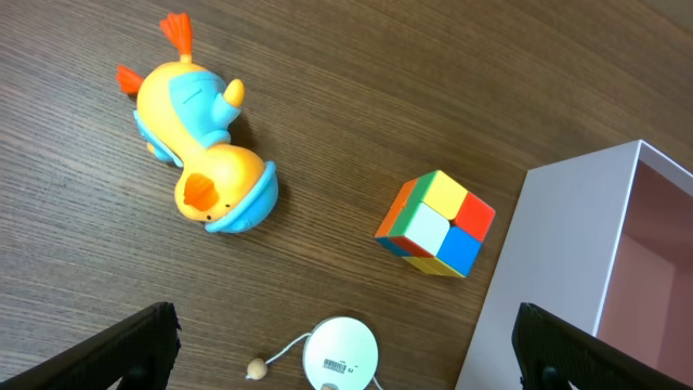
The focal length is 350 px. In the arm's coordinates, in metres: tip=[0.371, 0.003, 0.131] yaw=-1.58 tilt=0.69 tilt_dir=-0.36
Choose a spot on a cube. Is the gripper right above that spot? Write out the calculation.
Cube: at (436, 222)
Spot straight below the gripper: (284, 284)
Offset right in the image ≈ 0.086 m
Offset up in the image ≈ 0.040 m
Image right, in the arm's axes = (cos(yaw), sin(yaw)) = (cos(-1.58), sin(-1.58)) = (-0.009, -1.000)
Image up, in the arm's axes = (-sin(yaw), cos(yaw)) = (1.000, -0.009)
Move = offset right * image right + offset up * image up = 0.086 * (-0.009, -1.000) + 0.040 * (1.000, -0.009) = (0.039, -0.086) m
New position = tip + move = (0.371, 0.003) + (0.039, -0.086) = (0.410, -0.083) m
Length of the move = sqrt(0.039^2 + (-0.086)^2) = 0.094 m
Lined up (within 0.02 m)? 0.094 >= 0.02, so no
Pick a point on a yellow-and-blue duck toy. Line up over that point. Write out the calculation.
Yellow-and-blue duck toy: at (227, 189)
Spot straight below the gripper: (284, 284)
Offset right in the image ≈ -0.037 m
Offset up in the image ≈ 0.053 m
Image right, in the arm's axes = (cos(yaw), sin(yaw)) = (cos(-1.58), sin(-1.58)) = (-0.009, -1.000)
Image up, in the arm's axes = (-sin(yaw), cos(yaw)) = (1.000, -0.009)
Move = offset right * image right + offset up * image up = -0.037 * (-0.009, -1.000) + 0.053 * (1.000, -0.009) = (0.053, 0.037) m
New position = tip + move = (0.371, 0.003) + (0.053, 0.037) = (0.424, 0.040) m
Length of the move = sqrt(0.053^2 + 0.037^2) = 0.065 m
Lined up before the move (within 0.02 m)? 0.065 >= 0.02, so no
